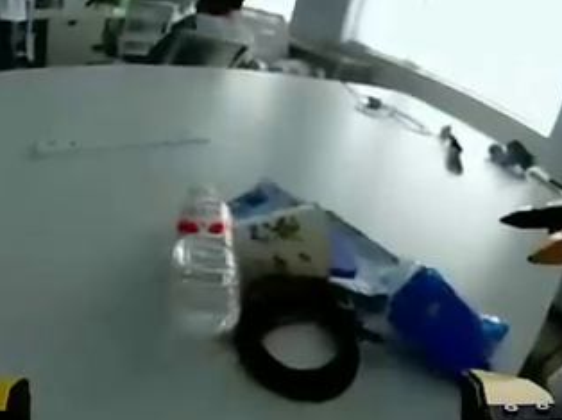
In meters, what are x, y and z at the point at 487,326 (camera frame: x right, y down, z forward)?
(0.211, 0.113, 0.328)

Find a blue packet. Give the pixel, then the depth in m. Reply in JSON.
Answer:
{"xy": [439, 317], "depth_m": 0.312}

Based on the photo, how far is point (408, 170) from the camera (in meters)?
0.788

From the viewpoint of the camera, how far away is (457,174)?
899 mm

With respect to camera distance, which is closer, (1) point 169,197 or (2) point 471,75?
(1) point 169,197

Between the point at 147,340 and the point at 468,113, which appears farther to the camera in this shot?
the point at 468,113

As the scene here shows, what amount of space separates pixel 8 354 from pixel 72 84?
747mm

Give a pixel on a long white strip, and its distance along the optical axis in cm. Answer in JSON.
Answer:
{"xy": [117, 147], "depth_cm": 53.0}

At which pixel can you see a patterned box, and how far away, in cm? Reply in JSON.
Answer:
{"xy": [283, 242], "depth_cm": 32.7}

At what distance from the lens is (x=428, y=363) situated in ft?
1.049

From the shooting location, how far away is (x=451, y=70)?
2261 millimetres

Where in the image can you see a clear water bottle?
[206,263]

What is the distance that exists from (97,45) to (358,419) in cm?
337.0

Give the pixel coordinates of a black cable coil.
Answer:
(298, 338)

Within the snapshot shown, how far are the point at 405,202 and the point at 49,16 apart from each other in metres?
3.043

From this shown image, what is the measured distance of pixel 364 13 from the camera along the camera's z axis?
2.640m

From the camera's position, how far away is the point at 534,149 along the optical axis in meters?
1.933

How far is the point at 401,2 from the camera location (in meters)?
2.390

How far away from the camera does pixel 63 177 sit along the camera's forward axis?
0.421 metres

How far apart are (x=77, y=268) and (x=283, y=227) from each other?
0.622 ft

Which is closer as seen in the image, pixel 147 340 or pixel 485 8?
pixel 147 340

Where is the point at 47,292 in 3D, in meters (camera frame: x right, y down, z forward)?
(-0.194, 0.069, 0.269)
